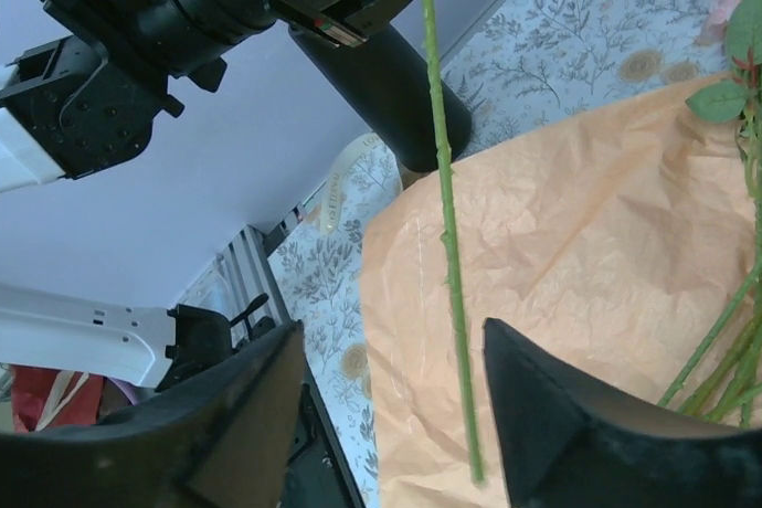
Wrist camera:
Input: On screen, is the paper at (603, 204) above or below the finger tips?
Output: above
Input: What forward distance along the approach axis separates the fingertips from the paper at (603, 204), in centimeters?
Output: 20.3 centimetres
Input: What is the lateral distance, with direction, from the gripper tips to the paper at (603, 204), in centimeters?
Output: 16.7 centimetres to the right
